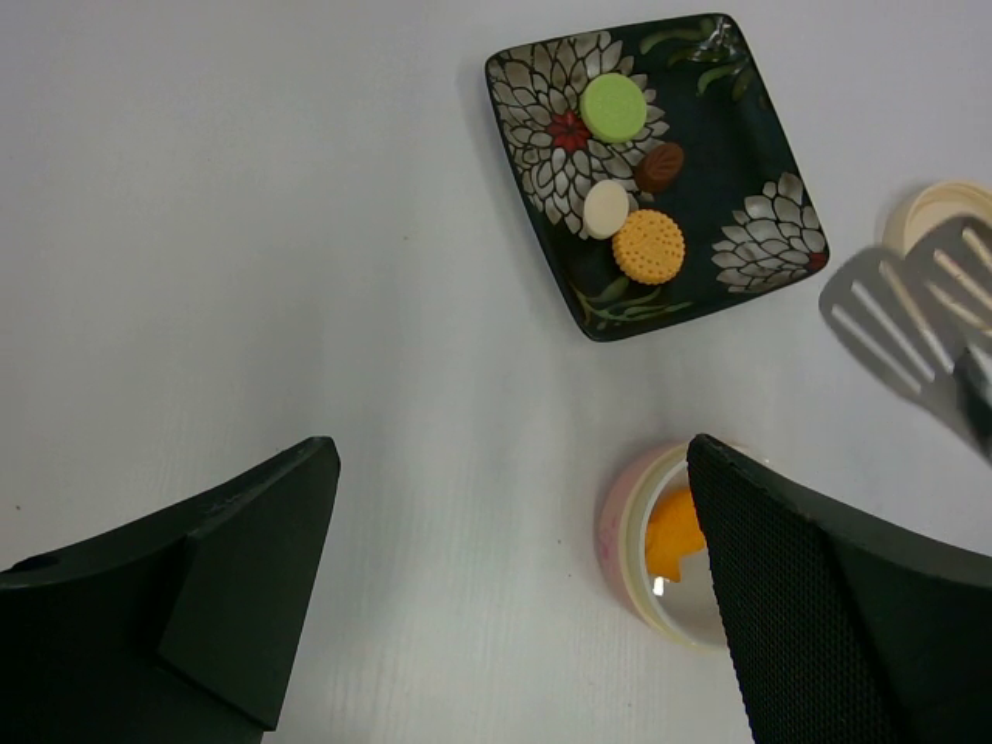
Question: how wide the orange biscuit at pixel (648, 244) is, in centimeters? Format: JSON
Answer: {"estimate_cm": 4.3}

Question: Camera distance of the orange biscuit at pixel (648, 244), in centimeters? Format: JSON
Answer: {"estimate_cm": 37.4}

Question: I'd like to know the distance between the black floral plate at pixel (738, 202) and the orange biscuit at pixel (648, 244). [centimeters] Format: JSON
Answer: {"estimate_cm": 8.4}

